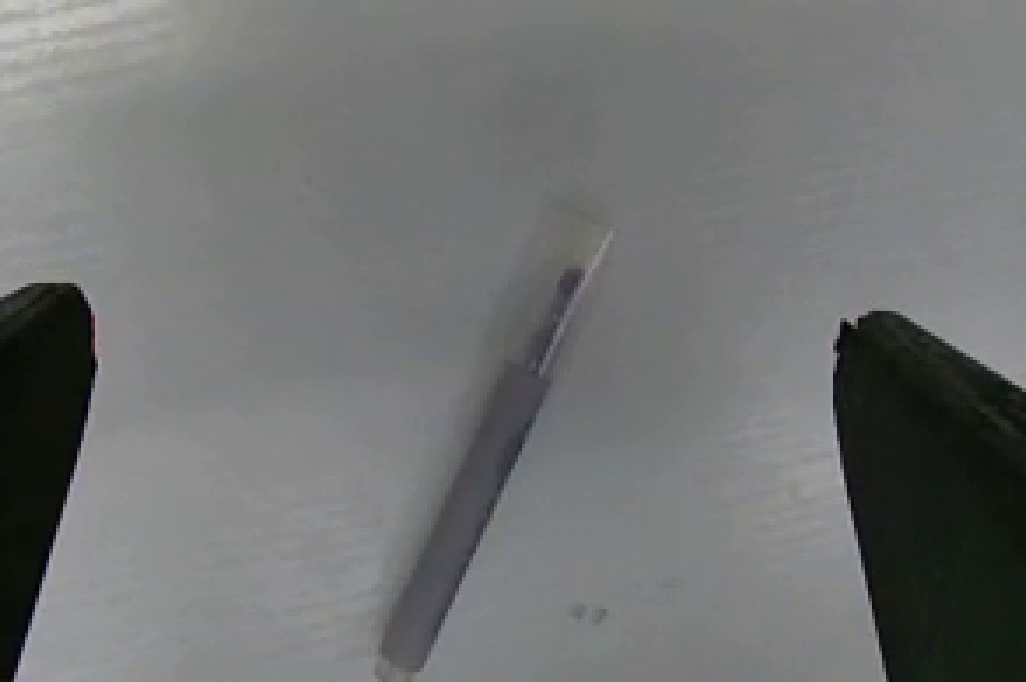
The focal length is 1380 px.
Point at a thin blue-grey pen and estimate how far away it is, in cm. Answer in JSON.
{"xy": [523, 386], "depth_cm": 32.2}
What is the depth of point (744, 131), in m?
0.326
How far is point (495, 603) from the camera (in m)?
0.330
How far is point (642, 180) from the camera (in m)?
0.322
